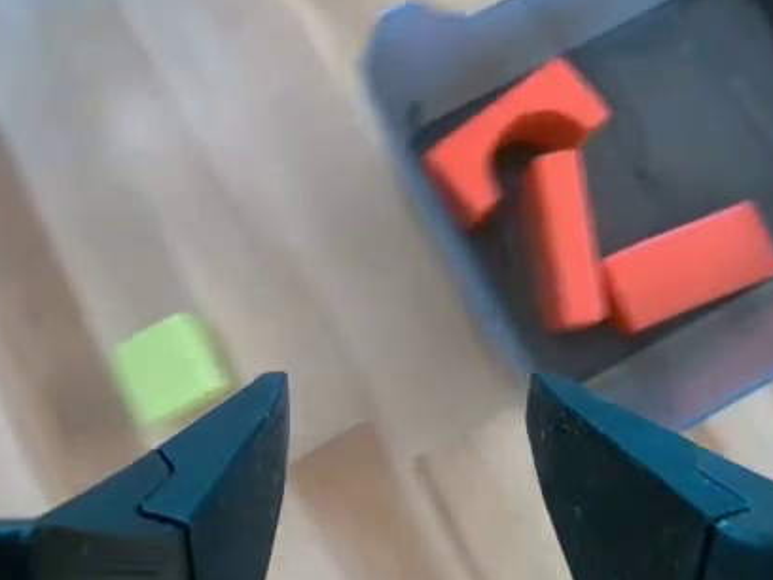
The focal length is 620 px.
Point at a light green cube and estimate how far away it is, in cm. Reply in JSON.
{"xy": [169, 372], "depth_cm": 21.3}
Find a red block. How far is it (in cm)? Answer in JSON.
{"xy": [548, 110], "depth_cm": 21.7}
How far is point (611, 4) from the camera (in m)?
0.245
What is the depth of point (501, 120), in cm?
21.7
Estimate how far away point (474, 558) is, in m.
0.234
